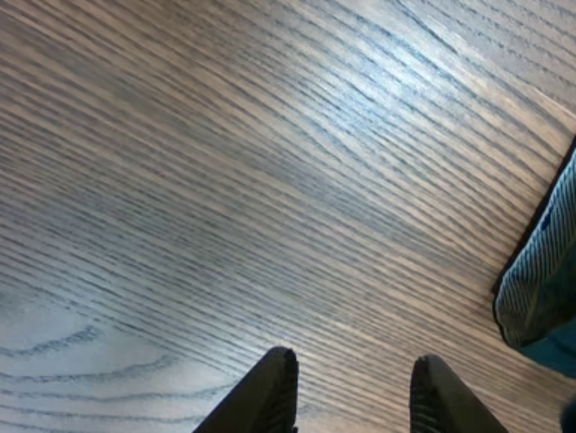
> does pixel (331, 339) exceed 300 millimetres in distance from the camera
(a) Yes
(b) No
b
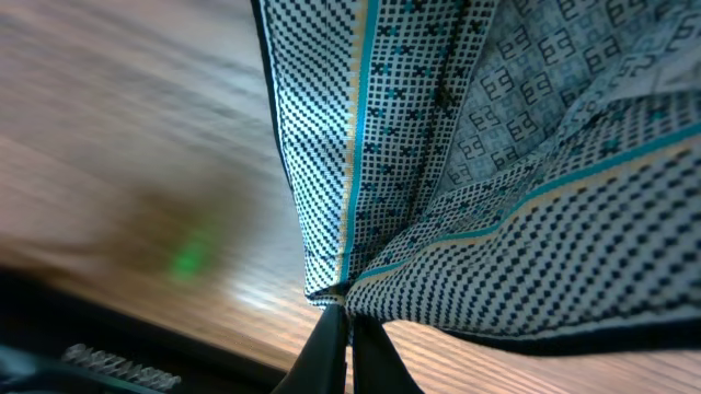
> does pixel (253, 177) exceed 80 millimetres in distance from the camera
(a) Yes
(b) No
a
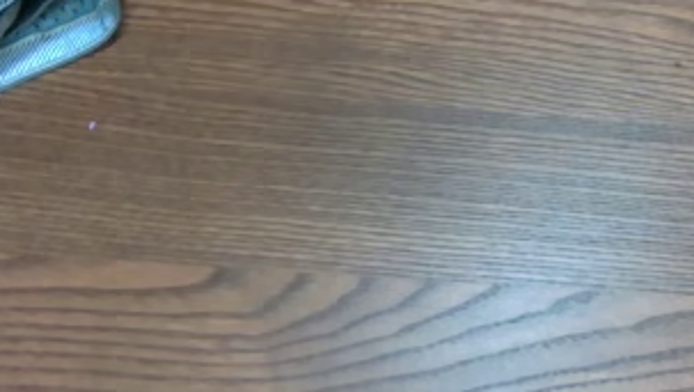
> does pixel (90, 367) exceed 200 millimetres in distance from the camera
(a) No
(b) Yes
b
